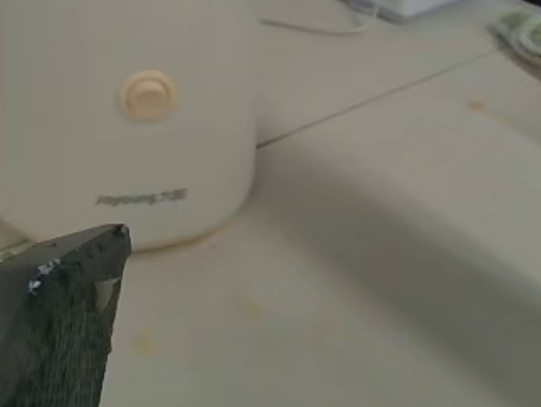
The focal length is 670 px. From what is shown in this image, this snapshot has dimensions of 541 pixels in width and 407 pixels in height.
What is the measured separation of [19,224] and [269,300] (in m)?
0.114

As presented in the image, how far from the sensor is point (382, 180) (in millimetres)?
391

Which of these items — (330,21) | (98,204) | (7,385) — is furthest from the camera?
(330,21)

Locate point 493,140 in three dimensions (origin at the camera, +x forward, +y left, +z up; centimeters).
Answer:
(45.7, -15.4, 4.4)

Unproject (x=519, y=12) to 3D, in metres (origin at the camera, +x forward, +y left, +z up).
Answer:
(0.648, -0.247, 0.190)

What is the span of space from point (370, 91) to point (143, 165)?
0.829 ft

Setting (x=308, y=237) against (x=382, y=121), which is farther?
(x=382, y=121)

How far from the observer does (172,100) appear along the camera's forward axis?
26.4cm

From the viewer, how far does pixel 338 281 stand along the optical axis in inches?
12.48

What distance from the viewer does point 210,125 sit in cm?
28.1

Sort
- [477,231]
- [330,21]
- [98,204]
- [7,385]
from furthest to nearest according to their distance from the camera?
[330,21] > [477,231] > [98,204] > [7,385]

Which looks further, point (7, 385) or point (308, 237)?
point (308, 237)

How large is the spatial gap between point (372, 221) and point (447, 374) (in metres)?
0.101

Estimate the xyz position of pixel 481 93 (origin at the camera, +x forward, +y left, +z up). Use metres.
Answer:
(0.518, -0.166, 0.087)

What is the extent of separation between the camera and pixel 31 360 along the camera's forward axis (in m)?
0.065

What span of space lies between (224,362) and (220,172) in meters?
0.083

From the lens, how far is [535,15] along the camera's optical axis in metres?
0.624

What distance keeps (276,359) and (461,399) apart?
0.255 feet

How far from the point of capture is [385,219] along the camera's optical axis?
36.1cm

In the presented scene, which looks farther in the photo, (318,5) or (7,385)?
(318,5)

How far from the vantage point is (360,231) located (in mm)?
350

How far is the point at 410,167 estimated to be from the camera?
16.13 inches

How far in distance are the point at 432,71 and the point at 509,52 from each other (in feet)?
0.356
